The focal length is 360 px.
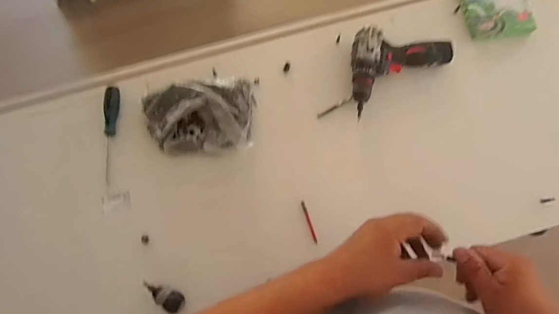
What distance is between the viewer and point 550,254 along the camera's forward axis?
5.557 ft

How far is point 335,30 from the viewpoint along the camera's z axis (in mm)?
830

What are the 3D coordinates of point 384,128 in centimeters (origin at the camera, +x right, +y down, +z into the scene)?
(22.2, -6.0, 75.5)

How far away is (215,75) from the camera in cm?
80.1

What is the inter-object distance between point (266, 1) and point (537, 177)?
2044 mm

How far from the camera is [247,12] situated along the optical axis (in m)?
2.385

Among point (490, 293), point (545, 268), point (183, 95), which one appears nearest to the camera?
point (490, 293)

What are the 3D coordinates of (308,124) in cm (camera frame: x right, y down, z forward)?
(6.4, -7.0, 77.5)

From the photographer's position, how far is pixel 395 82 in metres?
0.767

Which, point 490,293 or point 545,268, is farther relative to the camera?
point 545,268

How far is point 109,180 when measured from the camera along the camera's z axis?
0.761 metres

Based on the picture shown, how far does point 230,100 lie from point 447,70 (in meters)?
0.470

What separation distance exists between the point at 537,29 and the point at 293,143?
2.002ft

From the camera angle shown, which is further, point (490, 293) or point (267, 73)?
point (267, 73)

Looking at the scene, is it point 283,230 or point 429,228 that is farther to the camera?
point 283,230

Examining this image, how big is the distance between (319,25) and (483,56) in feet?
1.220

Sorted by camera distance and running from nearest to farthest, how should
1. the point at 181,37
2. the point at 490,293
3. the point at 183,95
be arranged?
the point at 490,293 → the point at 183,95 → the point at 181,37

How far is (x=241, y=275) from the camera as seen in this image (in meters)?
0.692

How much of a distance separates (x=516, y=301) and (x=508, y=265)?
37 millimetres

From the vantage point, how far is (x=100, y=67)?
1.999 meters

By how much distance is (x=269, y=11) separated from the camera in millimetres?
2402

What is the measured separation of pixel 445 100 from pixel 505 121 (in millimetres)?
127

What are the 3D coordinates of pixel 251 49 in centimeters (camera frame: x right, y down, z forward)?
(-6.6, -25.3, 83.9)
